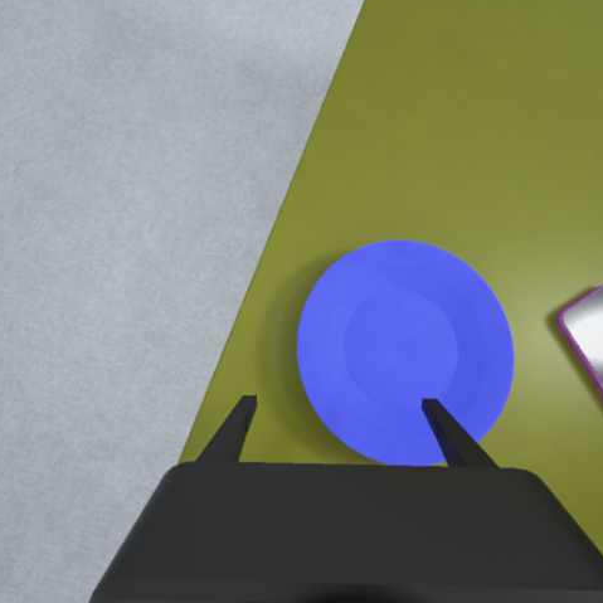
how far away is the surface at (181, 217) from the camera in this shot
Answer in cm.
It's roughly 104.4 centimetres from the lens.
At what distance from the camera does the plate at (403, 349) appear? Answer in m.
I'd estimate 0.247 metres.
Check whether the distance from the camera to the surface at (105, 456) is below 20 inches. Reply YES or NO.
NO
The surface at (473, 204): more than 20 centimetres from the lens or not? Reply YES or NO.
YES
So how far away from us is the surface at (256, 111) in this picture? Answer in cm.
That's 115.4 centimetres.
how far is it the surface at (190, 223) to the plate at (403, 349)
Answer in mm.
The distance is about 956 millimetres.
